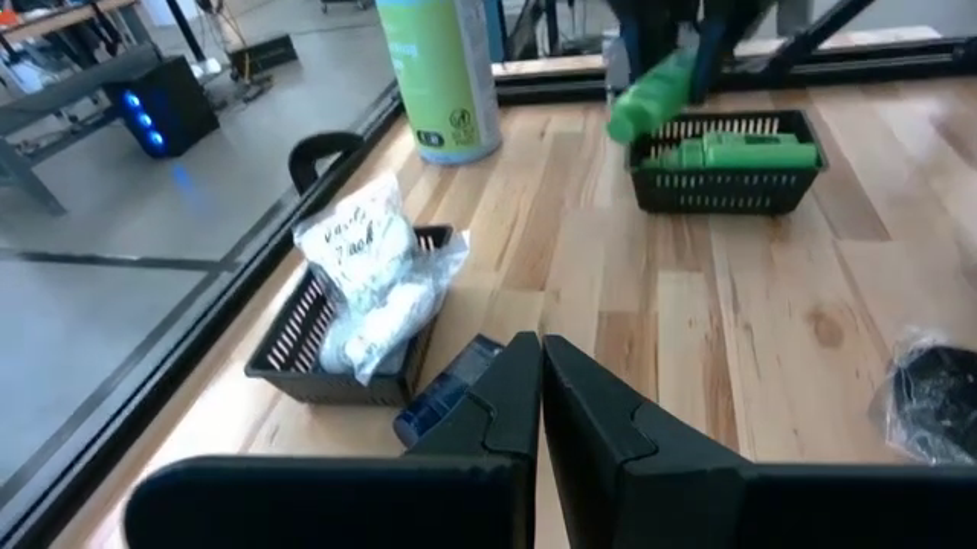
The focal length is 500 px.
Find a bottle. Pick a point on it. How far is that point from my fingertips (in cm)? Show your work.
Where the fingertips would meet: pixel (537, 365), depth ≈ 11.0 cm
Bottle: pixel (660, 95), depth ≈ 32.3 cm
Forward = object depth - fingertip depth = 32.3 - 11.0 = 21.3 cm
Right of the fingertips ≈ 10.0 cm
Down from the fingertips ≈ -14.0 cm
Total distance = sqrt(forward^2 + right^2 + down^2) = sqrt(21.3^2 + 10.0^2 + (-14.0)^2) = 27.4 cm
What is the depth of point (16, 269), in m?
2.502
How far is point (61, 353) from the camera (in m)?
1.924
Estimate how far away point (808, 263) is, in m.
0.384
